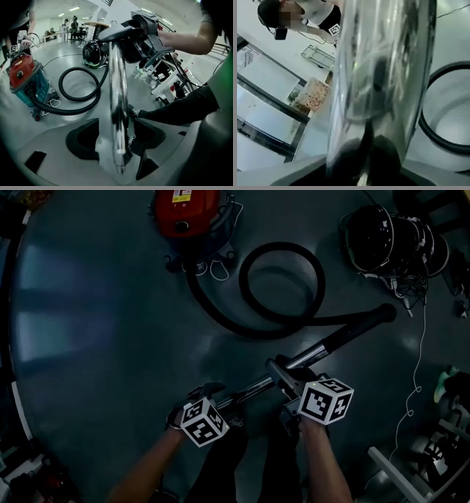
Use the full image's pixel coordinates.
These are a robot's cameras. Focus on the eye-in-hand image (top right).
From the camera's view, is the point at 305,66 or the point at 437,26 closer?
the point at 437,26

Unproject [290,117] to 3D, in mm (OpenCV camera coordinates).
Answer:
(-1444, 565, 2522)

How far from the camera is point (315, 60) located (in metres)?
3.29

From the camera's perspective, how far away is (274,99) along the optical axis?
7.875 feet

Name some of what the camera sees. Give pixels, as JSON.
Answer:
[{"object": "person", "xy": [305, 4]}]

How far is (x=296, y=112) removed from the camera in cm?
261.2

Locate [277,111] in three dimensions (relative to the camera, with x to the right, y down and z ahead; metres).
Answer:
(-1.700, 0.405, 2.380)

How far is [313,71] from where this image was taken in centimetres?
321.2

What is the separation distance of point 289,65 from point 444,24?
327.1 centimetres

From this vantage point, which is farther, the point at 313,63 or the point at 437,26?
the point at 313,63

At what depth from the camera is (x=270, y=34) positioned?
2709mm

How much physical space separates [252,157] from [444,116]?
2.79m

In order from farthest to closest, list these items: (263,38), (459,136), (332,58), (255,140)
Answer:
1. (332,58)
2. (263,38)
3. (255,140)
4. (459,136)

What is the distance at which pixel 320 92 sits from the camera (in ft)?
9.16

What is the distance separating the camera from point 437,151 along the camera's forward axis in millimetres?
426

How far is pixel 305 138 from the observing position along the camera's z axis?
215.1cm

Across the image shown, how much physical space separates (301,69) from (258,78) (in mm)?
1085

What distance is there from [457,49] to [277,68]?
353.0cm
